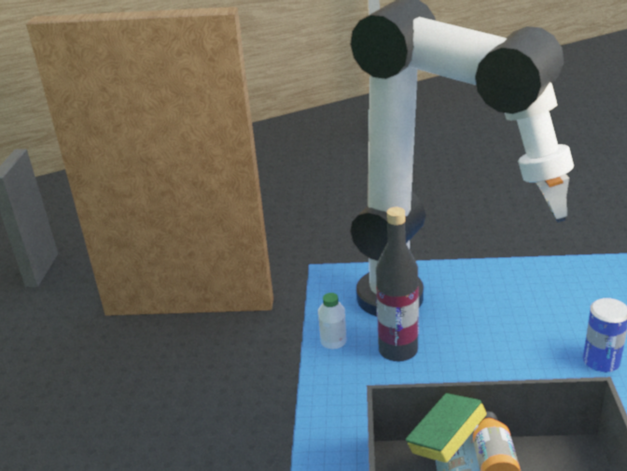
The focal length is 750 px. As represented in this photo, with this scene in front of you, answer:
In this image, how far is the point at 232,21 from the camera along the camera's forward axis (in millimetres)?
2086

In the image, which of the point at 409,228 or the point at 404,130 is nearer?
the point at 404,130

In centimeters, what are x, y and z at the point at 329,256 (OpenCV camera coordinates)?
(6.3, 8.0, 287.4)

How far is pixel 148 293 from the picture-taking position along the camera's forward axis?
259.6 cm

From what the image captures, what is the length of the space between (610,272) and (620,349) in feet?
1.058

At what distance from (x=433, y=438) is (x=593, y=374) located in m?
0.423

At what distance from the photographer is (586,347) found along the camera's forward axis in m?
1.332

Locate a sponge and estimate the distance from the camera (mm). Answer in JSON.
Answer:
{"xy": [446, 427], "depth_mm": 1076}

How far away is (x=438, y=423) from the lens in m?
1.092

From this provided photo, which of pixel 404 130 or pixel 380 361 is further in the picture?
pixel 380 361

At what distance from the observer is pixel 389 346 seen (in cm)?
138.2

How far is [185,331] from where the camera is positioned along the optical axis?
2.551 metres

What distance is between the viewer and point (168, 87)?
7.209 feet

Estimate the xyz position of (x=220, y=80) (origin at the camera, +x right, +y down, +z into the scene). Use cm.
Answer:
(-26.7, -44.4, 217.9)

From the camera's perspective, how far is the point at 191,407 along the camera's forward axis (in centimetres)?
223.9

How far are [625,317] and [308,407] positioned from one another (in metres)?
0.568

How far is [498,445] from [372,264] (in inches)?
21.16

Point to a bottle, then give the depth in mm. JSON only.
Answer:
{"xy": [332, 321], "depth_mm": 1407}

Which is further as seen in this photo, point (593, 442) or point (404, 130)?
point (404, 130)
